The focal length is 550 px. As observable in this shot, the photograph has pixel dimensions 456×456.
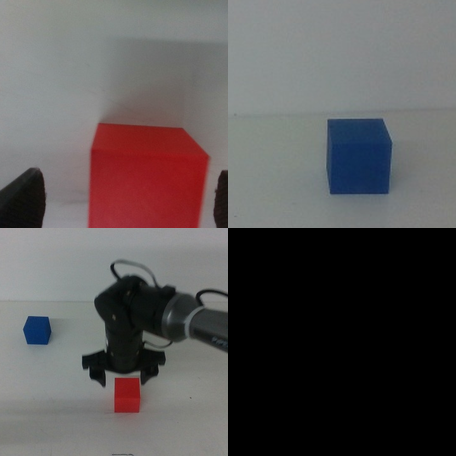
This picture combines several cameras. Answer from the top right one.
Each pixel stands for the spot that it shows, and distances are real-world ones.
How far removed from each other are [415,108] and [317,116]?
0.11 m

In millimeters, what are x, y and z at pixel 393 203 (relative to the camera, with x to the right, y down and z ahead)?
(44, 76, 476)

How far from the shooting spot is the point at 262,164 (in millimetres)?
538

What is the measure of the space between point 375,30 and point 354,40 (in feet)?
0.08

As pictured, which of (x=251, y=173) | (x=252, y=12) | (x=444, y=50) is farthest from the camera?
(x=444, y=50)

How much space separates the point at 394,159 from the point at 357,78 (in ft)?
0.41

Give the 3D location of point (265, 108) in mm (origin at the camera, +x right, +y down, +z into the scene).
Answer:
(-90, -7, 640)

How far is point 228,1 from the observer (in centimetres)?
58.6

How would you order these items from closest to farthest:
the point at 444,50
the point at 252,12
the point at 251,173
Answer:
the point at 251,173
the point at 252,12
the point at 444,50

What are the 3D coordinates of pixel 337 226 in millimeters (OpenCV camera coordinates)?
(-3, 91, 443)

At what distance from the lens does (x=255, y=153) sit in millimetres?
560

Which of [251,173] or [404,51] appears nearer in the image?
[251,173]

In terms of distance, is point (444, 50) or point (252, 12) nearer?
point (252, 12)

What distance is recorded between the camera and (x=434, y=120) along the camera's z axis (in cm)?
63.4

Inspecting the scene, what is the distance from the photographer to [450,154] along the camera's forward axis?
0.56m

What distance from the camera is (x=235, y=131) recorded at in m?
0.61

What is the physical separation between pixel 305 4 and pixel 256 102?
12.6 cm

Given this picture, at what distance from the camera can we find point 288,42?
0.61 metres

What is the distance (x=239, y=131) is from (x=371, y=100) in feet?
0.52

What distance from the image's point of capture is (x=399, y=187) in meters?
0.50

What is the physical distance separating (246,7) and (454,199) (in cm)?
29.2

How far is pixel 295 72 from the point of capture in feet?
2.05
